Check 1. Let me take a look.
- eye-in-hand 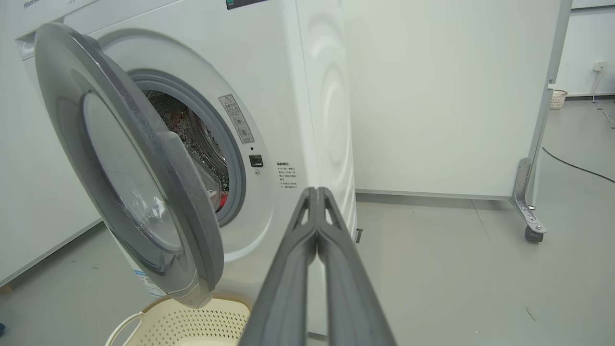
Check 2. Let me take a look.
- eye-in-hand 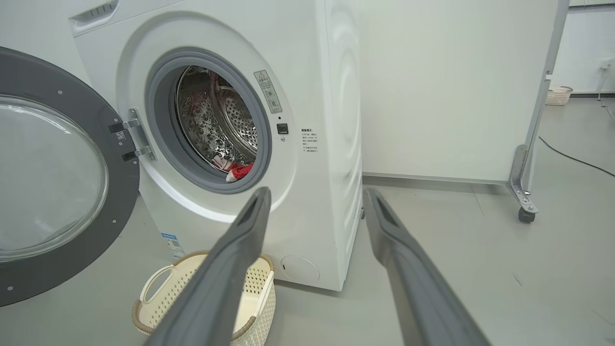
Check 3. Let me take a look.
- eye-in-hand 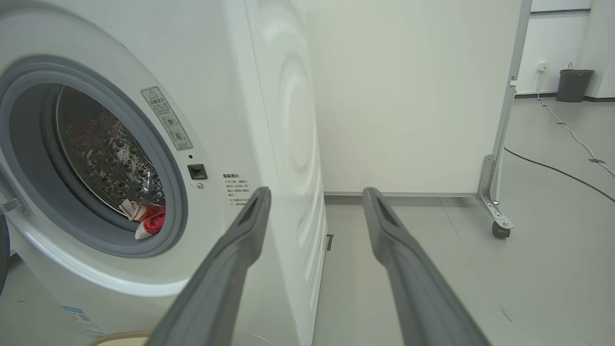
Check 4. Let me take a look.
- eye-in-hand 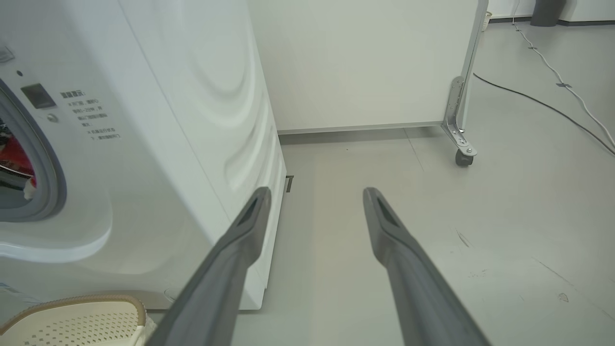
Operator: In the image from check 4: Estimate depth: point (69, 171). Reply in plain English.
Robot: Looks like 26.2 centimetres.
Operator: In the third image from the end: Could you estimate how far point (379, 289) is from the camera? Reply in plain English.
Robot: It's roughly 66.0 centimetres from the lens.
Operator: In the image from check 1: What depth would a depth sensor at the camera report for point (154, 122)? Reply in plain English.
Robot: Its depth is about 24.2 centimetres.
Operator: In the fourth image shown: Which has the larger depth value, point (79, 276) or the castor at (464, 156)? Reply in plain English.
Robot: The farther one is the castor at (464, 156).
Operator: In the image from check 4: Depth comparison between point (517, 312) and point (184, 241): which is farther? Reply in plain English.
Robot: My answer is point (517, 312).
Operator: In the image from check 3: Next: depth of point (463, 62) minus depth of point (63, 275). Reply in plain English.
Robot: 22.3 centimetres farther.
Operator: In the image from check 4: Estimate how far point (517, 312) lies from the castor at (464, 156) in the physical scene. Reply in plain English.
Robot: About 46.8 centimetres apart.
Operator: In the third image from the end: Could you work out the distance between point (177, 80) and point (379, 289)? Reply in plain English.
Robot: Around 75.5 centimetres.
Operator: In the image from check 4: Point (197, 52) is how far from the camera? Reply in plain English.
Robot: It's about 30.2 centimetres away.
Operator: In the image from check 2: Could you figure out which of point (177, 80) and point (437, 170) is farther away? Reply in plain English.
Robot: That's point (437, 170).
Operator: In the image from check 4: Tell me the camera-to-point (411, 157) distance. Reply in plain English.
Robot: Around 83.9 centimetres.
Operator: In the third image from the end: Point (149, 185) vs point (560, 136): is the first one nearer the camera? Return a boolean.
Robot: true
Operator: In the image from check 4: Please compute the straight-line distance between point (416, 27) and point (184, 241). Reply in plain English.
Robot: ~76.8 centimetres
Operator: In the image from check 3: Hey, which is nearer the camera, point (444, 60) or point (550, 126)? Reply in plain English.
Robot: Closer: point (444, 60)
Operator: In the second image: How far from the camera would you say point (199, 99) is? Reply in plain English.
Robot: The camera is 73.2 centimetres from point (199, 99).
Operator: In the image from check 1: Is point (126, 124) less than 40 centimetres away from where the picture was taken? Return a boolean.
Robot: true
